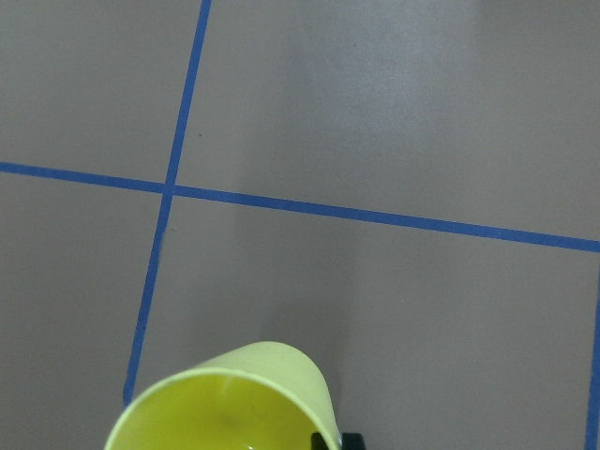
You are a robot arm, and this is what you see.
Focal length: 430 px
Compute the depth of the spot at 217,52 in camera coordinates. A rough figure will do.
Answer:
43 cm.
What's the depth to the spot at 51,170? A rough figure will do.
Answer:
43 cm.
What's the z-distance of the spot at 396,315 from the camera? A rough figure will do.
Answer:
38 cm.
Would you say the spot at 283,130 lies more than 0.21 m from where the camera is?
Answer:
Yep.
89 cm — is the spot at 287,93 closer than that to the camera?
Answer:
Yep.
